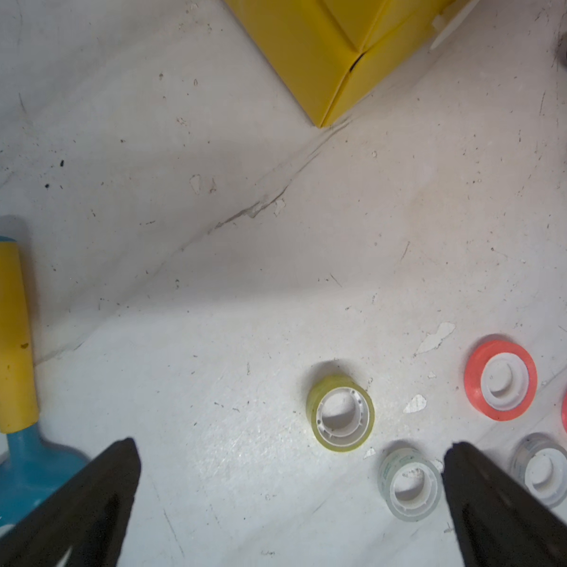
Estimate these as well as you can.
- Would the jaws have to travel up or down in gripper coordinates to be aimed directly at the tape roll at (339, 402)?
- down
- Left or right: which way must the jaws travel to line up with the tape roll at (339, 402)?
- right
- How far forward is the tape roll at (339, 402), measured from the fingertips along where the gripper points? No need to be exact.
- 10 cm
